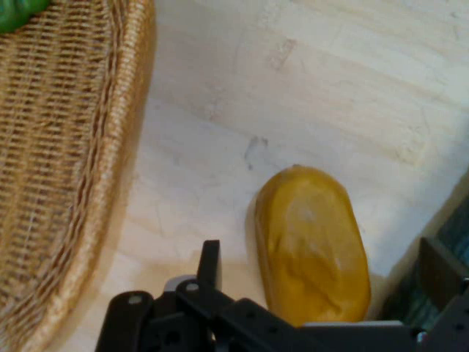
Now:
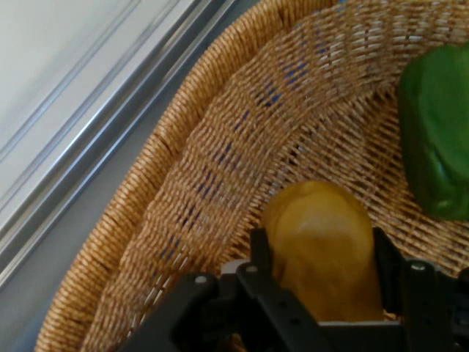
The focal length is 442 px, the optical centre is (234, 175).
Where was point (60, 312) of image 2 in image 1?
out of view
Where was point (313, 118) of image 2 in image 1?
out of view
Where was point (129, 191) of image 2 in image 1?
out of view
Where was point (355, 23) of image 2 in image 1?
out of view
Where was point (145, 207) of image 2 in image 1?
out of view
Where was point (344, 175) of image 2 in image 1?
out of view
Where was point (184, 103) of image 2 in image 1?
out of view
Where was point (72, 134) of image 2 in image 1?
out of view
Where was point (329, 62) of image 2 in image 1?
out of view
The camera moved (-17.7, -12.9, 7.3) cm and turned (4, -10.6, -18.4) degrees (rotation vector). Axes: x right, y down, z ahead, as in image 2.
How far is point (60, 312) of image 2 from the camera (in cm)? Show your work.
In image 1: out of view, so can't triangulate
Depth by eye ≈ 19.3 cm
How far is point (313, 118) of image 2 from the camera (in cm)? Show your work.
In image 1: out of view, so can't triangulate
Depth by eye ≈ 28.2 cm
